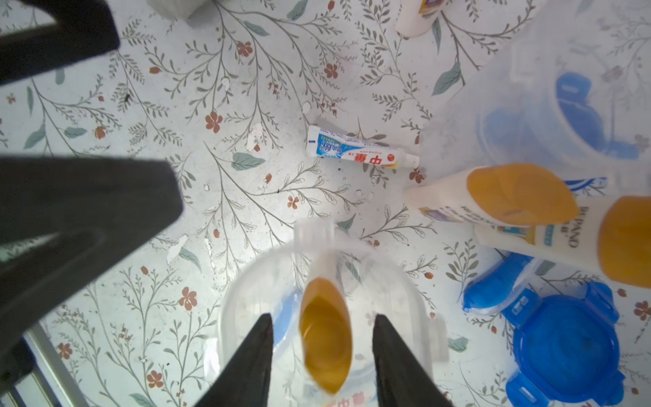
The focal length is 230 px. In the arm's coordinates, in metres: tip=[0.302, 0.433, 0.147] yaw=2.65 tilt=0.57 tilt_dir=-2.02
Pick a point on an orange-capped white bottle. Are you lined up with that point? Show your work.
Orange-capped white bottle: at (326, 334)
Going straight down, the gripper lands at: (324, 328)
Gap right in the picture ≈ 0.001 m
Gap up in the picture ≈ -0.003 m
Picture right, in the arm's axes = (cos(yaw), sin(yaw)) = (cos(2.65), sin(2.65)) = (-0.882, 0.472)
Picture up, in the arm's axes = (-sin(yaw), cos(yaw)) = (-0.472, -0.882)
Move = gap right · picture right + gap up · picture up = 0.001 · (-0.882, 0.472) + (-0.003) · (-0.472, -0.882) = (0.001, 0.003) m
Target = tip + move = (0.302, 0.433) + (0.001, 0.003) = (0.303, 0.436) m
Length of the move = √(0.001² + 0.003²) = 0.003 m
Lined up (within 0.02 m)? 0.003 < 0.02, so yes
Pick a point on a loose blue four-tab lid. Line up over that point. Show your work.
Loose blue four-tab lid: at (563, 341)
Going straight down, the gripper lands at: (324, 328)
Gap right in the picture ≈ 0.219 m
Gap up in the picture ≈ -0.057 m
Picture right, in the arm's axes = (cos(yaw), sin(yaw)) = (cos(2.65), sin(2.65)) = (-0.882, 0.472)
Picture up, in the arm's axes = (-sin(yaw), cos(yaw)) = (-0.472, -0.882)
Move = gap right · picture right + gap up · picture up = 0.219 · (-0.882, 0.472) + (-0.057) · (-0.472, -0.882) = (-0.166, 0.154) m
Target = tip + move = (0.302, 0.433) + (-0.166, 0.154) = (0.136, 0.587) m
Length of the move = √((-0.166)² + 0.154²) = 0.226 m
Lined up already (within 0.02 m)? 0.226 ≥ 0.02, so no
